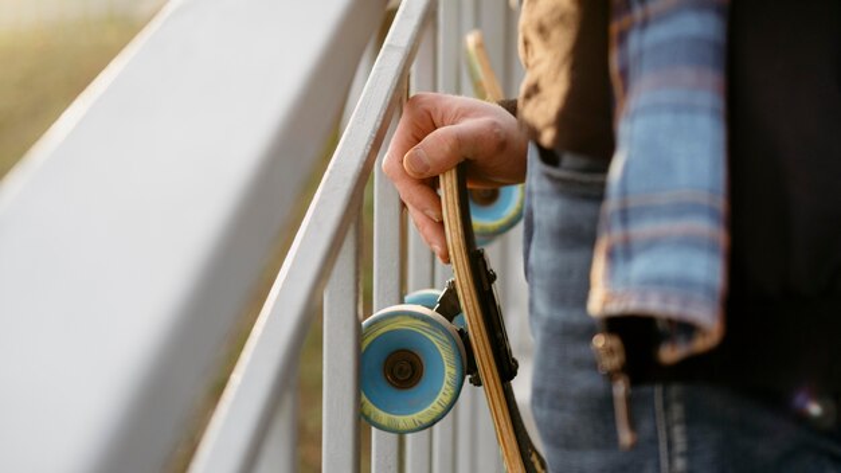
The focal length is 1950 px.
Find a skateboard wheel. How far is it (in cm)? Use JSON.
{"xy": [410, 368], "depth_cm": 110.1}
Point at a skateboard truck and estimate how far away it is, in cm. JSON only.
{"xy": [491, 320], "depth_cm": 109.7}
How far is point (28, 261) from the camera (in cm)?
69.6
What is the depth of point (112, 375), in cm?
67.3
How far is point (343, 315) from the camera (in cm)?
101.0
